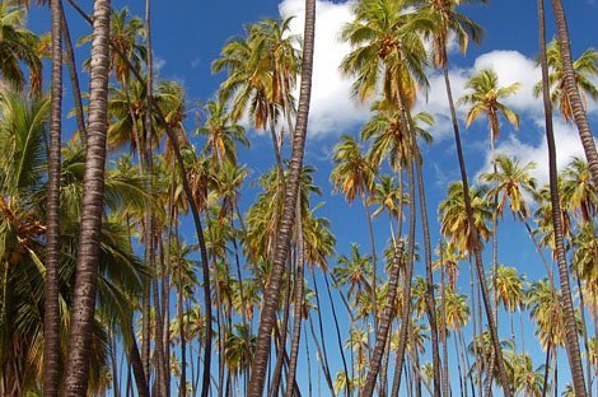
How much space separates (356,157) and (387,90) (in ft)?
33.7

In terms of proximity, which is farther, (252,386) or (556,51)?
(556,51)

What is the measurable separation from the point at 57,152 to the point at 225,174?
23820 millimetres

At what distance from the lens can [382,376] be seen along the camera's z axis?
32.6 metres

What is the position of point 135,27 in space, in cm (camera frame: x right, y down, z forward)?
(-588, -620, 2755)

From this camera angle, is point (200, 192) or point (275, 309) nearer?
point (275, 309)

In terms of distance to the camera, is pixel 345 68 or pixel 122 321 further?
pixel 345 68

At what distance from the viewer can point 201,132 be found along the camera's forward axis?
34085mm

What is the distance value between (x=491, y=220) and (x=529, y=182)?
14.2 ft

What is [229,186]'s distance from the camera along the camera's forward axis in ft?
121

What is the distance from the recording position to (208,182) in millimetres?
35310

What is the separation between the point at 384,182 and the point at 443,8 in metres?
15.0

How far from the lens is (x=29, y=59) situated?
26.1 meters

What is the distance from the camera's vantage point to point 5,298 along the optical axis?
14.7 m

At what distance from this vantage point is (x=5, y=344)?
14.8 metres

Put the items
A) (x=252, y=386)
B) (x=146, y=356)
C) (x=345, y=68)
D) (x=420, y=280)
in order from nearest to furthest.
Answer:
1. (x=252, y=386)
2. (x=345, y=68)
3. (x=146, y=356)
4. (x=420, y=280)

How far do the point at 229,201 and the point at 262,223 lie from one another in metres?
3.19

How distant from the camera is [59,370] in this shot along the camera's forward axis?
38.1ft

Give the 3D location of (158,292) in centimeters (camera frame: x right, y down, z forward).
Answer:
(-504, 342, 2661)

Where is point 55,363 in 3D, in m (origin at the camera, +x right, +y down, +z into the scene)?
(-3.70, 2.54, 11.35)

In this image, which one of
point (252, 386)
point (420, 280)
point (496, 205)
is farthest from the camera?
point (420, 280)

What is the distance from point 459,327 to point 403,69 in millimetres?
37498

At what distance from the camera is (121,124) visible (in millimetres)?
27554
